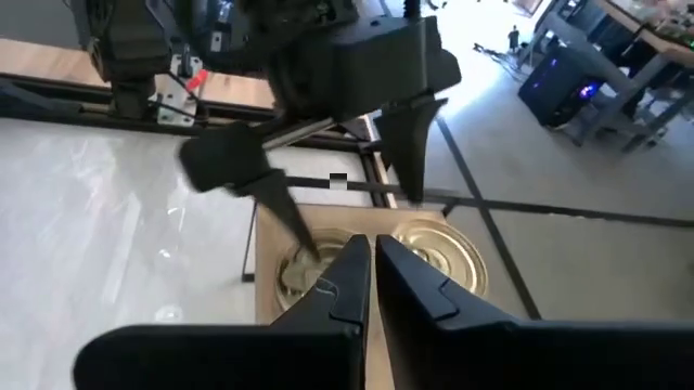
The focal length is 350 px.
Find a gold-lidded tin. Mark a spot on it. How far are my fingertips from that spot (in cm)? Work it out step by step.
Where the fingertips would meet: at (383, 255), depth ≈ 10.9 cm
Gold-lidded tin: at (439, 244), depth ≈ 28.8 cm
Forward = object depth - fingertip depth = 28.8 - 10.9 = 17.9 cm
Right of the fingertips ≈ 6.4 cm
Down from the fingertips ≈ 2.2 cm
Distance = sqrt(forward^2 + right^2 + down^2) = sqrt(17.9^2 + 6.4^2 + 2.2^2) = 19.1 cm
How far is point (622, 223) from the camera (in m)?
2.277
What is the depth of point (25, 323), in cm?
33.2
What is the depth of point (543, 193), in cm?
224.5
